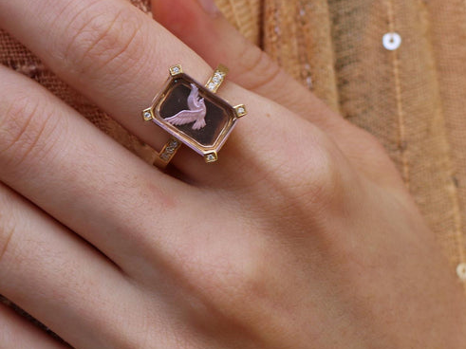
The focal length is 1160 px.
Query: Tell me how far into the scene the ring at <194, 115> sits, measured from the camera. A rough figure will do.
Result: Approximately 8 in.
